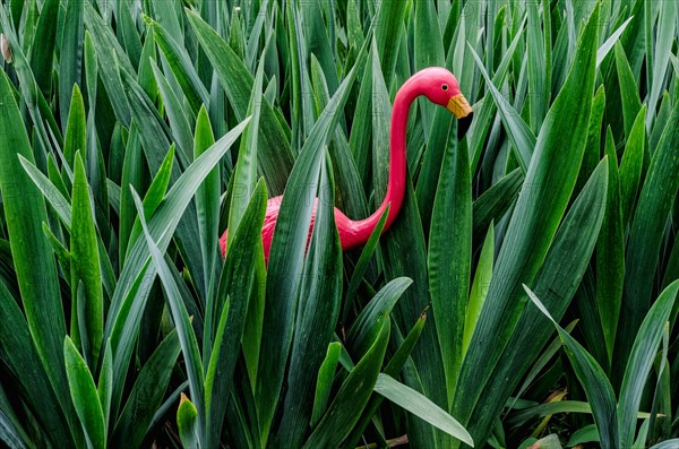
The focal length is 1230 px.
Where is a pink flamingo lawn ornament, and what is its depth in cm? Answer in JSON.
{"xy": [396, 182], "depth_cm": 213.6}
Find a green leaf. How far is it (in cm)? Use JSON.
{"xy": [292, 256], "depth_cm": 203.7}
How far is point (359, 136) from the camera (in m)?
2.392
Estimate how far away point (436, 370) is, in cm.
210.6
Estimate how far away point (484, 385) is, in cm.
210.1
